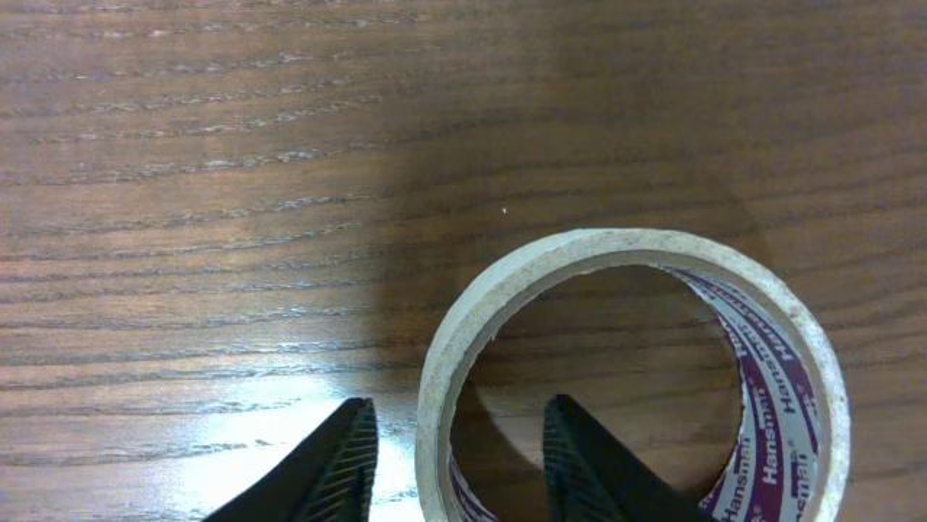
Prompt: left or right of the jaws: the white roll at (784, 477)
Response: right

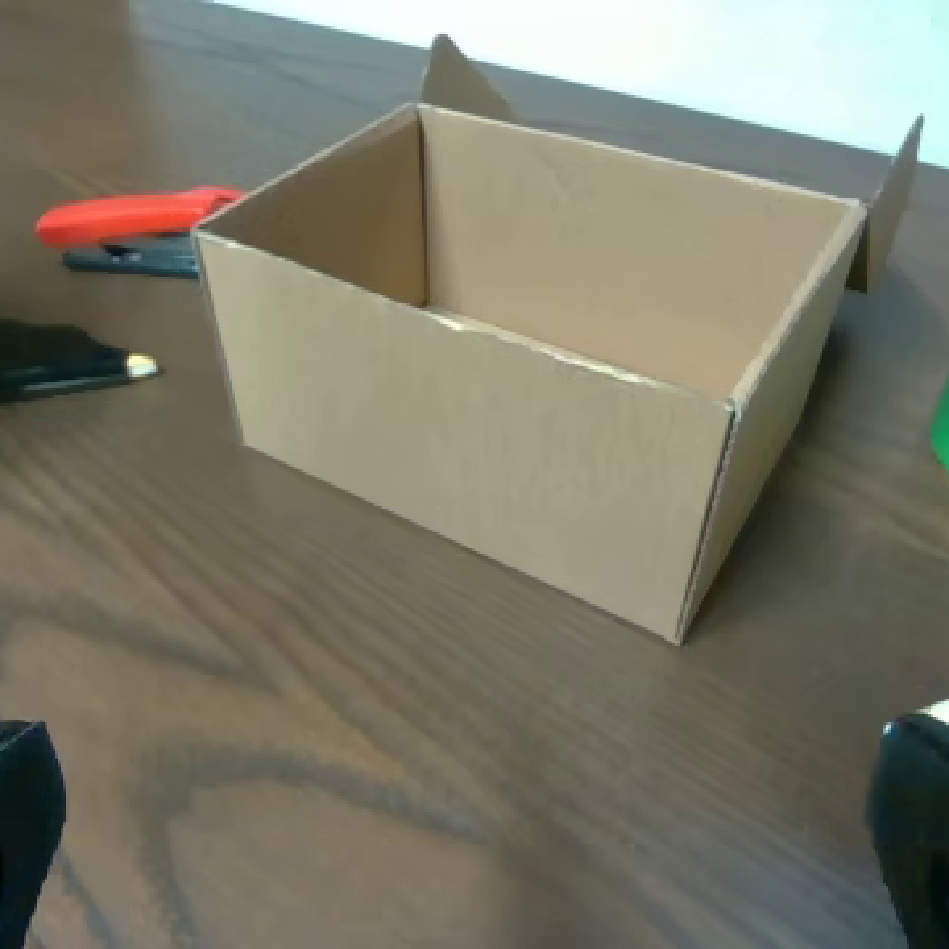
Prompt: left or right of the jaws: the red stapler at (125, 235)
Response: left

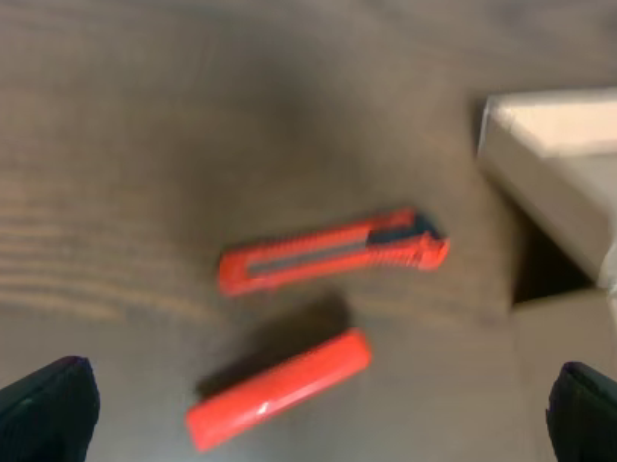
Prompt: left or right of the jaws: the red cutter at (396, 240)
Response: right

